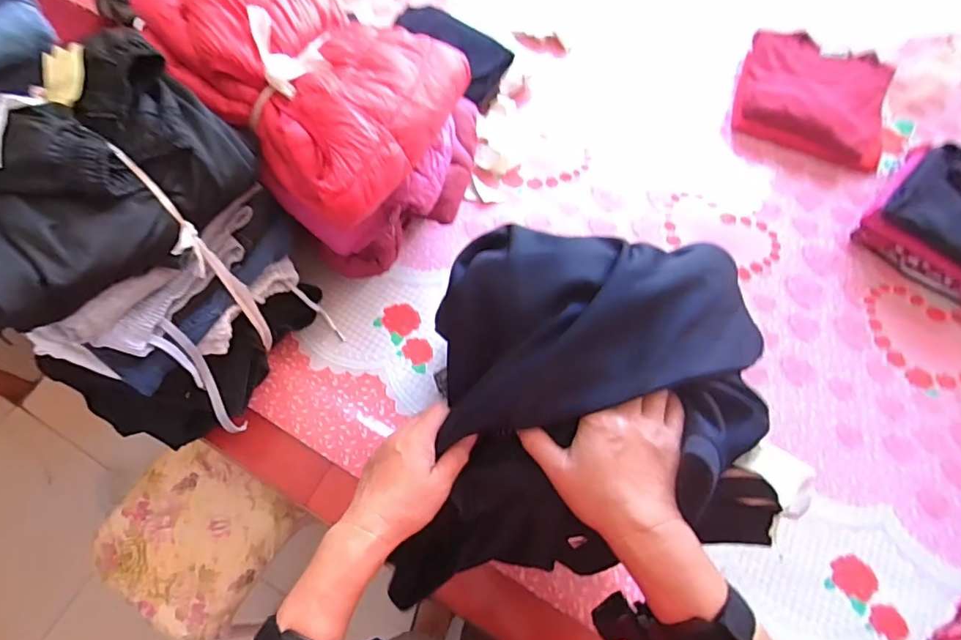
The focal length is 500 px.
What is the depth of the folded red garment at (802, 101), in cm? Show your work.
Edge pixels: (738, 75), (882, 120)
Actual span ≈ 26.7 cm
Span in pixels = √((882 - 738)² + (120 - 75)²) = 151 px
Distance = focal length · actual span / span in pixels = 500 · 26.7 / 151 = 88.4 cm
